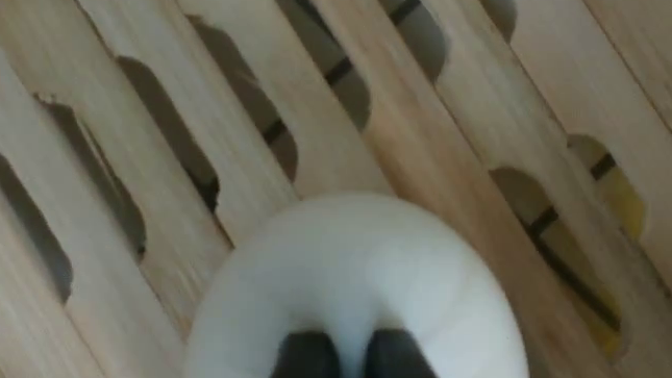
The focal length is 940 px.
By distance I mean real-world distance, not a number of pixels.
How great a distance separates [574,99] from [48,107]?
3.40 inches

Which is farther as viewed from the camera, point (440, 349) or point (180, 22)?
point (180, 22)

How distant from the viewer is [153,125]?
156mm

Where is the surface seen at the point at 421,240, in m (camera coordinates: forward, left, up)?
(0.125, -0.011, -0.007)

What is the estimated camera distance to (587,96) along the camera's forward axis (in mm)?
151

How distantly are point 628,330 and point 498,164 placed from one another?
3.3 cm

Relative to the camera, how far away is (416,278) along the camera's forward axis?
0.121 m

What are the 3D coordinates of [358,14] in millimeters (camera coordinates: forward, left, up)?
(155, -4, 29)

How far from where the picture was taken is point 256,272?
12.5 cm

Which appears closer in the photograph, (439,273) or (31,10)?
(439,273)

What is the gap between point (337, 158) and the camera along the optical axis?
15.4cm

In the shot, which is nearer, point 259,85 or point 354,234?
point 354,234

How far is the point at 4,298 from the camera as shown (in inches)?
6.10

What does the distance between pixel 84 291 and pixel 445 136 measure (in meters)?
0.064

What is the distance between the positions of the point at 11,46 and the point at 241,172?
44mm

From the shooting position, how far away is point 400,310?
0.389 ft

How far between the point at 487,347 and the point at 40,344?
0.075 metres

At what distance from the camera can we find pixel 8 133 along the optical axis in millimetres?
156

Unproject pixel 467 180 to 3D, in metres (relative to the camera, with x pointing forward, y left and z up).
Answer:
(0.153, -0.021, 0.001)

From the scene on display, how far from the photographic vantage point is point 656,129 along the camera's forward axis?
150mm
